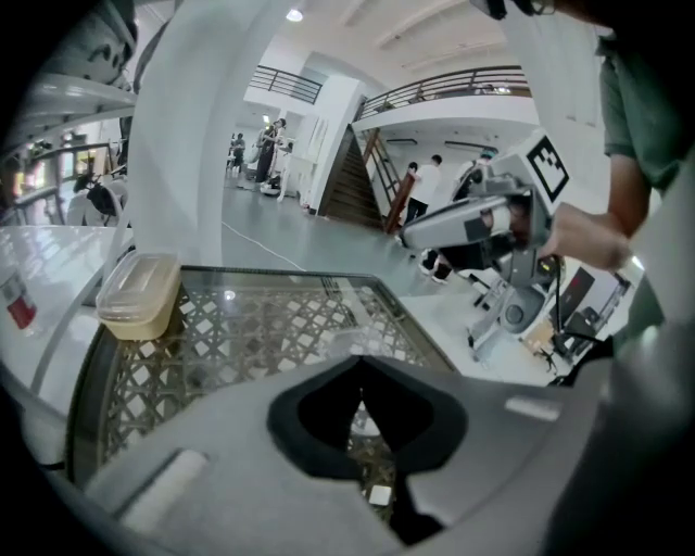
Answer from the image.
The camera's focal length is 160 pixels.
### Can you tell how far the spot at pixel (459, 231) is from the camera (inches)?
Close to 5.2 in.

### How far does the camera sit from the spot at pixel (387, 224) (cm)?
Roughly 310.6 cm from the viewpoint.

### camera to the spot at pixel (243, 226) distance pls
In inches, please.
Around 51.0 in.

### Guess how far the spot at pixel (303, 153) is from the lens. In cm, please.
268.4 cm from the camera.

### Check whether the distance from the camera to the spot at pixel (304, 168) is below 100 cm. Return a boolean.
false

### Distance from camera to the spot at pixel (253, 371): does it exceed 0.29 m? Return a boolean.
false

